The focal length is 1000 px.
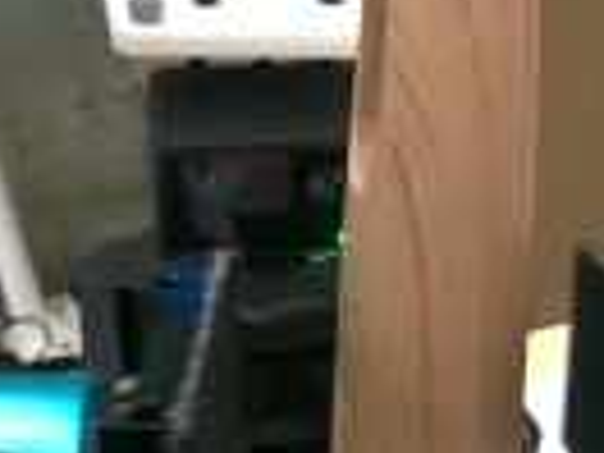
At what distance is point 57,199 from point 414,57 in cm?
257.1

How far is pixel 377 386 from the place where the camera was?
0.099 m

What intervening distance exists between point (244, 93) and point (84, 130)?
244.3cm

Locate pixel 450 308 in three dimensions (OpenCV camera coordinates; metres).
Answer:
(0.014, 0.008, 0.096)

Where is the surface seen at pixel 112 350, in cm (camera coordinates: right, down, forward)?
(-3.6, 2.4, 18.8)

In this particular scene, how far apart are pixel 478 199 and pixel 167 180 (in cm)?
10.0

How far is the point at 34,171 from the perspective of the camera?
2.560 metres

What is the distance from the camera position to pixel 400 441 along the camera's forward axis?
0.324ft

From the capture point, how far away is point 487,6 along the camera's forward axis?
0.309 feet

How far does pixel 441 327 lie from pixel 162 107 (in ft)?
0.323

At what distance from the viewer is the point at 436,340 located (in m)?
0.096

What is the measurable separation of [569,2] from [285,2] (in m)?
1.685

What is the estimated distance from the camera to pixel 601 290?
10.6 centimetres

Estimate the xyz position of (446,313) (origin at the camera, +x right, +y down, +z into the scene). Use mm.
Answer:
(14, 8, 96)

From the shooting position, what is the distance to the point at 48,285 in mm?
2589

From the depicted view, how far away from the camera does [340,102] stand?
18.6cm

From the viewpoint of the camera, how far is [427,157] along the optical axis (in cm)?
9.5
